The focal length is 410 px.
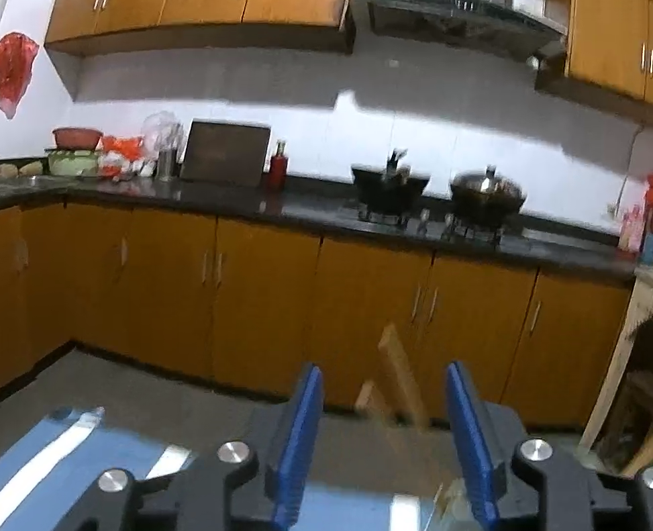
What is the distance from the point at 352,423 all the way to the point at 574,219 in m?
1.436

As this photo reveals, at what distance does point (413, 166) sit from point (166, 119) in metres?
1.269

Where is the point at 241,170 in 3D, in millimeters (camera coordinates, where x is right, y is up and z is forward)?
(-411, 449, 1911)

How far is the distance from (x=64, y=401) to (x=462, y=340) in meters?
1.574

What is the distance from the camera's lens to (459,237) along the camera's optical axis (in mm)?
1398

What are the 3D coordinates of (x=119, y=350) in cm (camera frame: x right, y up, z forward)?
(-94.2, -37.0, 165.7)

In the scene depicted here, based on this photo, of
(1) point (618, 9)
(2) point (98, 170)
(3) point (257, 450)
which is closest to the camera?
(3) point (257, 450)

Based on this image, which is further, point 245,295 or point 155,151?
point 155,151

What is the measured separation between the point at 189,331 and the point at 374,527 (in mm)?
1340

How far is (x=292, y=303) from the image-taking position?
146.8cm

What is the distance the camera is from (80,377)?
152.3cm

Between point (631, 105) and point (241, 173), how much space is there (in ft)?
6.063

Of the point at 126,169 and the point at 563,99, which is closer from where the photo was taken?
the point at 563,99

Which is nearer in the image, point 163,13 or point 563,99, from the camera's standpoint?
point 163,13

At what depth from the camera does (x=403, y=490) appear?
117.8 cm

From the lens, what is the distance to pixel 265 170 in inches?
76.00

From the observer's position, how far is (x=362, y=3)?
1.384 m

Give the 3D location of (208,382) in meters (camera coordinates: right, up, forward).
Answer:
(-0.510, -0.485, 1.649)

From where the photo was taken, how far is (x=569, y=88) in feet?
4.847

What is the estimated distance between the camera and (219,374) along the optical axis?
5.235 ft

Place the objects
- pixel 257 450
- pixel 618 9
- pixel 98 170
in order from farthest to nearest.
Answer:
pixel 98 170, pixel 618 9, pixel 257 450

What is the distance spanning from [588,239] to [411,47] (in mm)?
1293

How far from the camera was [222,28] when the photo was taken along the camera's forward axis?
1.557m
